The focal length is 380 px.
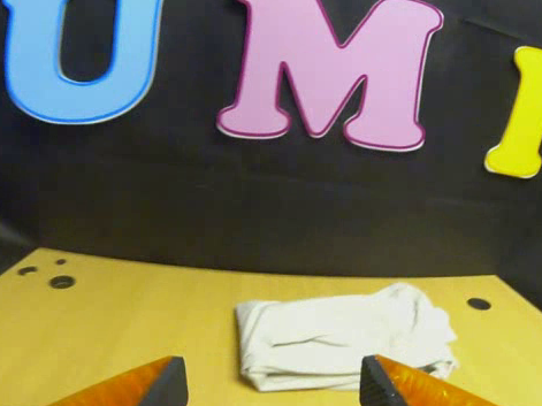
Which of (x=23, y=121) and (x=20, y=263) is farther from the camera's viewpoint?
(x=20, y=263)

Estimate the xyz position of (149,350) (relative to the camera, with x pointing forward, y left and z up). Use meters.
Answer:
(0.494, 0.184, -0.252)

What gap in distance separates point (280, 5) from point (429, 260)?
0.636 metres

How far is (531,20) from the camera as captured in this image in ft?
1.649

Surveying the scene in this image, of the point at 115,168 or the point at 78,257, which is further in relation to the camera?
the point at 78,257

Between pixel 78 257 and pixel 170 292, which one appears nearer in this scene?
pixel 170 292

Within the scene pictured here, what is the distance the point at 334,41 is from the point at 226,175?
0.312 metres

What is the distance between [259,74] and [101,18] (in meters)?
0.294

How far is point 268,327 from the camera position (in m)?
0.568

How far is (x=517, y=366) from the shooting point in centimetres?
48.5

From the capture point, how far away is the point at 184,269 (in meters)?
0.764

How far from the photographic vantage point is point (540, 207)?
26.87 inches

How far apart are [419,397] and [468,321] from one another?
649 millimetres

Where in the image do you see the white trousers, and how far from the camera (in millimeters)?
(341, 337), 550 millimeters

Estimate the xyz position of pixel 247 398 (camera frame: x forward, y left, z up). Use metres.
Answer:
(0.413, 0.031, -0.286)

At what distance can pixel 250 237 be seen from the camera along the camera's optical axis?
27.38 inches

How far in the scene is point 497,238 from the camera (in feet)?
2.348

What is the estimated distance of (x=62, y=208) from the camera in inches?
26.18
